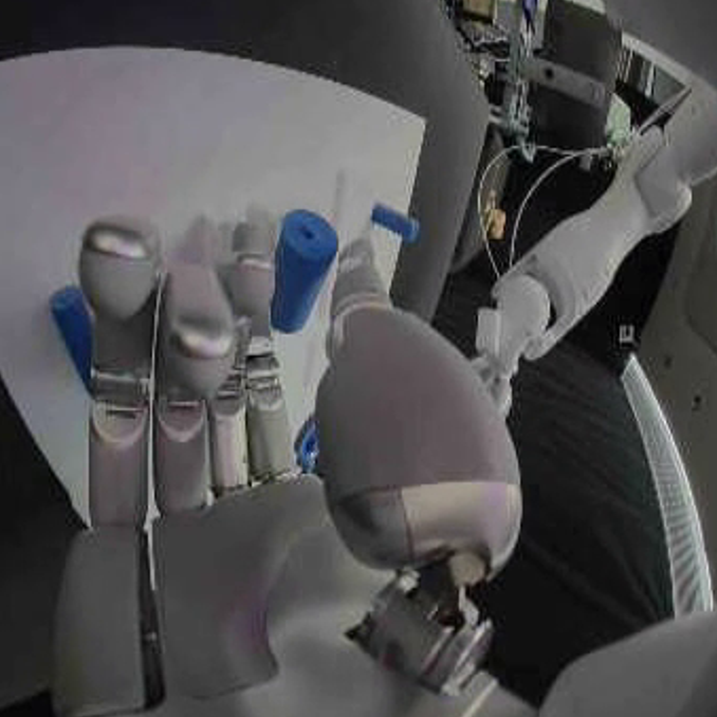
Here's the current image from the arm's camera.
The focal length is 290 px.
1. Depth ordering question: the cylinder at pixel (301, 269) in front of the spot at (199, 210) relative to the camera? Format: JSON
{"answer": false}
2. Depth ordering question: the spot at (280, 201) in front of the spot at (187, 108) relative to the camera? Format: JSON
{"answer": false}
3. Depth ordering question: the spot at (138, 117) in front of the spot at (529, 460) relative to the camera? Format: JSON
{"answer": true}
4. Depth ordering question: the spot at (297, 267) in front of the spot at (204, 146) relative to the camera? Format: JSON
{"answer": false}
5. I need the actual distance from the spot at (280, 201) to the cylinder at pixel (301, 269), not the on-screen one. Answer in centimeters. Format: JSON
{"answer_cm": 4.1}
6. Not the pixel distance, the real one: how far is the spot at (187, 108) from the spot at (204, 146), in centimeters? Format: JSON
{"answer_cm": 1.7}
